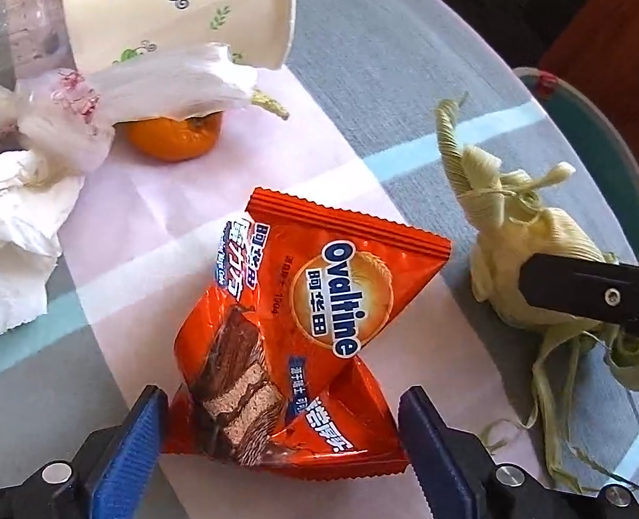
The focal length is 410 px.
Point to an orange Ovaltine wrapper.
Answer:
(292, 318)

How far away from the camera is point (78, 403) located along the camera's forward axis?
116 millimetres

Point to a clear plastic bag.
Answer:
[59, 112]

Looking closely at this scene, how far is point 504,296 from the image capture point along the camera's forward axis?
0.148 metres

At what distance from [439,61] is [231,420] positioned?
23.5 centimetres

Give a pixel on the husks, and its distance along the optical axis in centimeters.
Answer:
(525, 251), 13.5 centimeters

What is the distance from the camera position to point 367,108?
0.198 meters

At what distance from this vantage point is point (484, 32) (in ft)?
2.118

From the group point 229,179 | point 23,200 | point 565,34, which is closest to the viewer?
point 23,200

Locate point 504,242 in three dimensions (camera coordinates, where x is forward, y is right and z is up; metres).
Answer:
(0.139, 0.068, 0.007)

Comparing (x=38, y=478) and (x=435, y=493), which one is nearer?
(x=38, y=478)

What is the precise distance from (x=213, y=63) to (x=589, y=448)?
0.229 meters

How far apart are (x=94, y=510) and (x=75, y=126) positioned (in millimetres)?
109

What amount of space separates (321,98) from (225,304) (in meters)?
0.127

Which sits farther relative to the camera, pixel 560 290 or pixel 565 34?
pixel 565 34

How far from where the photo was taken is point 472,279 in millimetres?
161

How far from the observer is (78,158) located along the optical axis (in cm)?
12.0

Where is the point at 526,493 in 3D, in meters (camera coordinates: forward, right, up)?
(0.065, 0.043, -0.045)

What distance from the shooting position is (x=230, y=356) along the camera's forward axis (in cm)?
10.6

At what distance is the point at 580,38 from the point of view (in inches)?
19.01
